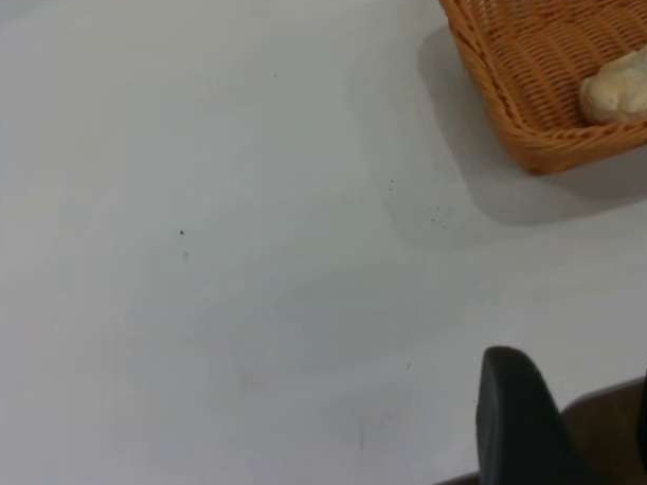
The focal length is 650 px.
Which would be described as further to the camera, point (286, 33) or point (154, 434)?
point (286, 33)

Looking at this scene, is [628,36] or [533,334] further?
[628,36]

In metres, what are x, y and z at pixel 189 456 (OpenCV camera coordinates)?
(-0.088, 0.140, 0.428)

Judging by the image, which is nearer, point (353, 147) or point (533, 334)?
point (533, 334)

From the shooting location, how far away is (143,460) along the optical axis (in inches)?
17.00

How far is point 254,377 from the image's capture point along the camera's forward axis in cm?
44.5

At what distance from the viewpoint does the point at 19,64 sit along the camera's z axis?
62.2 cm

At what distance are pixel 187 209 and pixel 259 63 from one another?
15.6 cm

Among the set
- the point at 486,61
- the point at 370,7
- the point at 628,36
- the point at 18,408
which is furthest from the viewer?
the point at 370,7

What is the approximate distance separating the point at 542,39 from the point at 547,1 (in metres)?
0.032

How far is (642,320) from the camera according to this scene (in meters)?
0.422

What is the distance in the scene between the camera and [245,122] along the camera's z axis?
21.63 inches

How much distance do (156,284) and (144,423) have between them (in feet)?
0.336

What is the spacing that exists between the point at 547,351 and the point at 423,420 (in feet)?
0.308

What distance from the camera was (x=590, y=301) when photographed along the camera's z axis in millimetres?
433

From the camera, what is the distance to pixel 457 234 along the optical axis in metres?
0.471

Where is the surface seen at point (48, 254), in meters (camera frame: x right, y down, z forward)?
(-0.216, 0.010, 0.518)

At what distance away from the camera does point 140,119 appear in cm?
56.8

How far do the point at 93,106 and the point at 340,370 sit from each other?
0.332m

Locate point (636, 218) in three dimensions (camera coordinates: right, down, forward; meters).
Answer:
(0.221, -0.017, 0.456)

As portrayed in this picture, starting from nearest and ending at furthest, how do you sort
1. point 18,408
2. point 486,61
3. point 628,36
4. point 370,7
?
point 486,61 < point 18,408 < point 628,36 < point 370,7

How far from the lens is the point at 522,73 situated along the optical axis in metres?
0.509

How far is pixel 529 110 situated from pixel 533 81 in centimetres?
2.8
